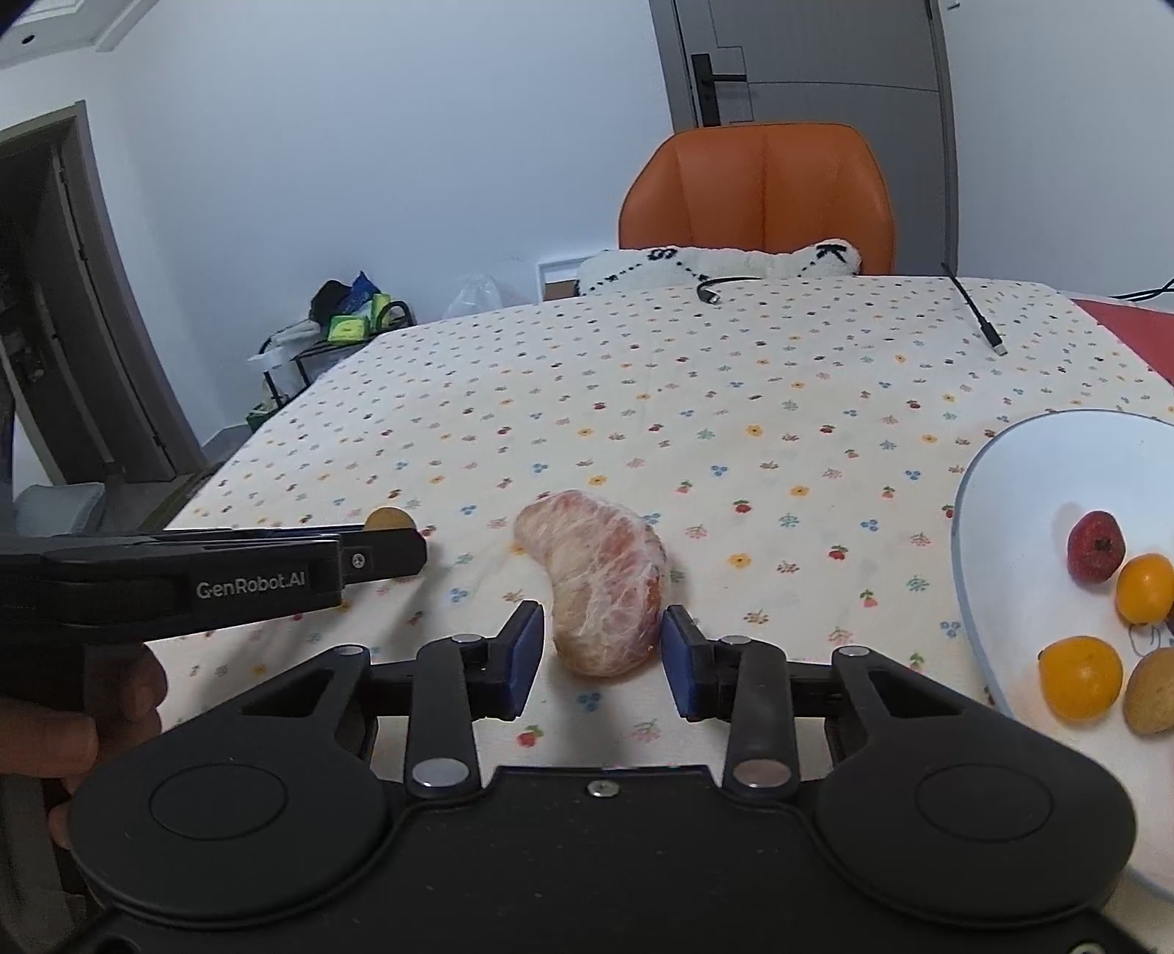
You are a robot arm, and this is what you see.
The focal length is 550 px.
**Question:** If a grasp were aimed at the exact centre of this view, on which side of the white bowl located at <1054, 468> would the gripper close, right or left?
**Answer:** Left

**Question:** Want the white bowl located at <1054, 468> closer to the image centre? Push it from which side, right or left?
**Answer:** Right

